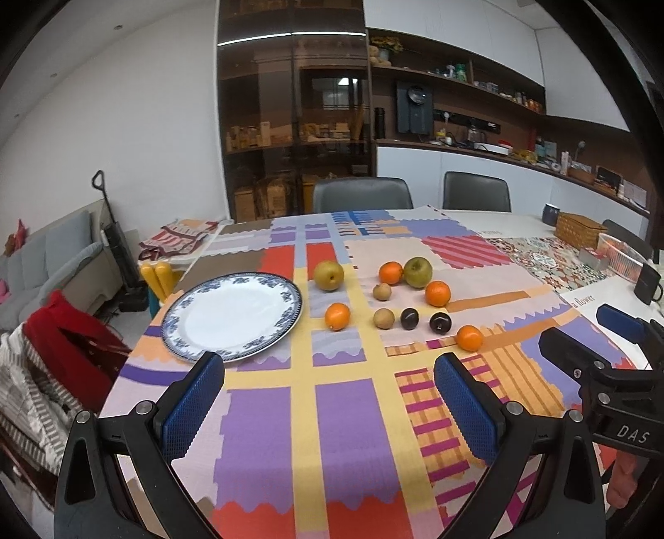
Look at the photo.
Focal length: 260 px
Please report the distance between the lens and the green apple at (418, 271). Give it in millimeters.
385
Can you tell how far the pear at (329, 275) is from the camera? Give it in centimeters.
39.1
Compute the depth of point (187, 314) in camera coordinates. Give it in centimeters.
35.6
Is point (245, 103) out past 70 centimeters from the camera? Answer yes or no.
Yes
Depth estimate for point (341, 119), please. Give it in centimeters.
132.0
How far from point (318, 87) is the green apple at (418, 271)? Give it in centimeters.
142.9
